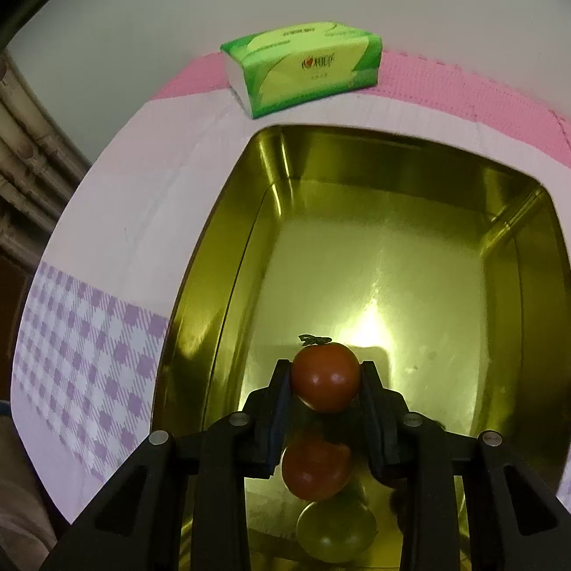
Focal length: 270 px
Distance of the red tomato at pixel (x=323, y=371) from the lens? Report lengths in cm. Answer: 10.5
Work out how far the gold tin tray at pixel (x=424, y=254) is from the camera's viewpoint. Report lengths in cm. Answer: 14.8
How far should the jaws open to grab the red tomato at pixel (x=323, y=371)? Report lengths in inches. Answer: 1.1
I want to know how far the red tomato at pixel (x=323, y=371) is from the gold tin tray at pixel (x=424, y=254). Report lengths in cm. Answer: 9.1
